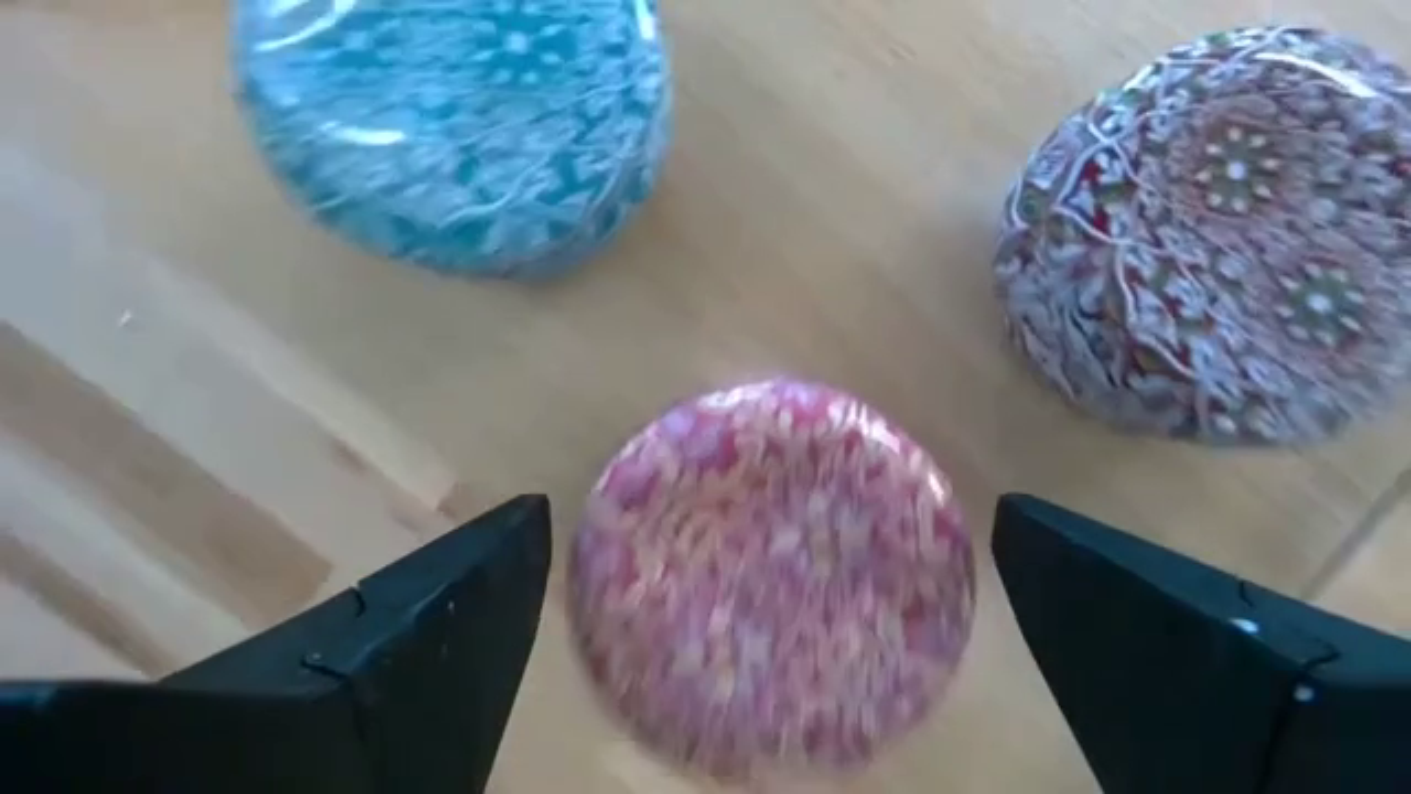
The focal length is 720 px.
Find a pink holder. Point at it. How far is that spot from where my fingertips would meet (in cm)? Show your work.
Where the fingertips would meet: pixel (788, 521), depth ≈ 10.9 cm
Pink holder: pixel (772, 565), depth ≈ 10.5 cm
Ahead = object depth − fingertip depth = 10.5 − 10.9 = -0.4 cm
Right of the fingertips ≈ -0.3 cm
Down from the fingertips ≈ 0.6 cm
Distance = √(ahead² + right² + down²) = √((-0.4)² + (-0.3)² + 0.6²) = 0.8 cm
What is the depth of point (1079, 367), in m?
0.111
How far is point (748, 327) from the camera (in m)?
0.288
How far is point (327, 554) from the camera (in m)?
0.293
